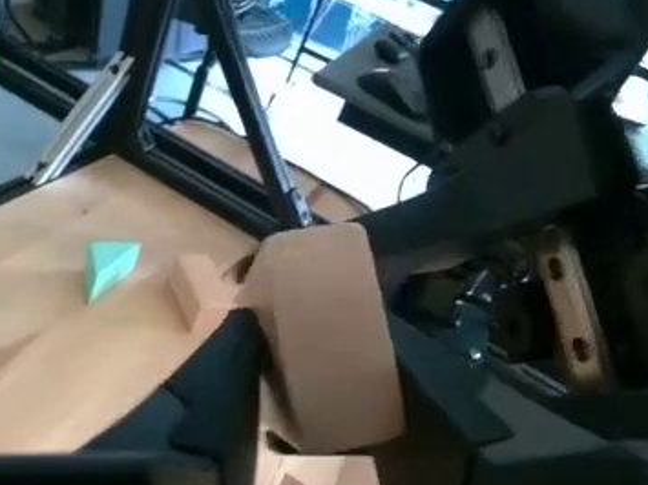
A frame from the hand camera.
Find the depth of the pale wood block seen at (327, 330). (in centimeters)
The depth is 8.9 cm.
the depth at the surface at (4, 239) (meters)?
Depth: 0.445 m.
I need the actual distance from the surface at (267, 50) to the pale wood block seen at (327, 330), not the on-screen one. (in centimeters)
Somewhere around 205.9 cm.
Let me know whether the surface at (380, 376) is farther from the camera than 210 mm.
nope
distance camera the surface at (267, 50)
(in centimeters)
Maybe 202.3 cm.
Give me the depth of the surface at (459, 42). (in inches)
Maybe 7.2 in.
